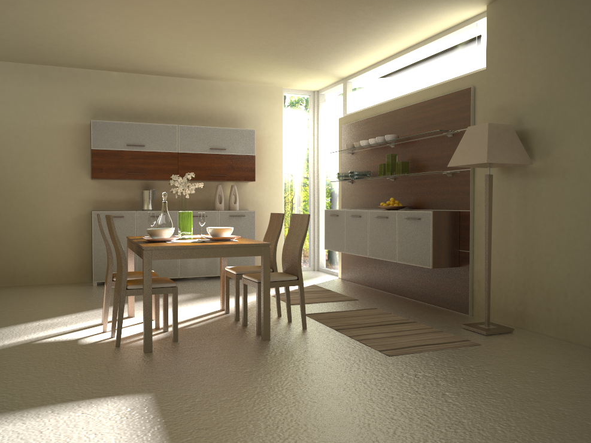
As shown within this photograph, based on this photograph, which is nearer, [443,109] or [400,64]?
[443,109]

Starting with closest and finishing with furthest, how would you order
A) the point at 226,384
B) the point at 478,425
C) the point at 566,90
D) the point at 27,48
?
the point at 478,425
the point at 226,384
the point at 566,90
the point at 27,48

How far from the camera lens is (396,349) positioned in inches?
158

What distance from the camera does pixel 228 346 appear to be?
411cm

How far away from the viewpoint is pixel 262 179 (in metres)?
8.44

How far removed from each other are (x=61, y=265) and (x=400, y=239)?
469cm

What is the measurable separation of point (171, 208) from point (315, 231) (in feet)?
7.90

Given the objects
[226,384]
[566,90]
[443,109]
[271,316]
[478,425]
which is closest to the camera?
[478,425]

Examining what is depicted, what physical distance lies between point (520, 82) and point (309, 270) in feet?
16.4

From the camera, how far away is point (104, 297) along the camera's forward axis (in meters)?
4.86

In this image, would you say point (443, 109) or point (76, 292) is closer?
point (443, 109)

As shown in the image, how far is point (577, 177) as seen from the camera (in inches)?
163

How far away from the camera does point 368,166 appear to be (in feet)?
23.1

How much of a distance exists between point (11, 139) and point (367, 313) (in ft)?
17.2

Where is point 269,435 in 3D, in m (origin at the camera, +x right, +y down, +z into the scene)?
(-0.13, 1.02, 2.52)

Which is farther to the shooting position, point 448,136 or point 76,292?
point 76,292

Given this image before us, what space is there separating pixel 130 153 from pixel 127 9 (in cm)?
255

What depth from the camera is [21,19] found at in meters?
5.44

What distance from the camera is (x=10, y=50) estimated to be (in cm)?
653

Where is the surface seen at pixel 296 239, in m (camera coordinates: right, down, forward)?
(0.01, 0.16, 4.76)

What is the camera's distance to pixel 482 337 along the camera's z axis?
14.4ft

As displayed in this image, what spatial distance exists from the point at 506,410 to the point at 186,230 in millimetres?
3020

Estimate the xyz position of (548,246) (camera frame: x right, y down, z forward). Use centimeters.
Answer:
(210, 21, 441)
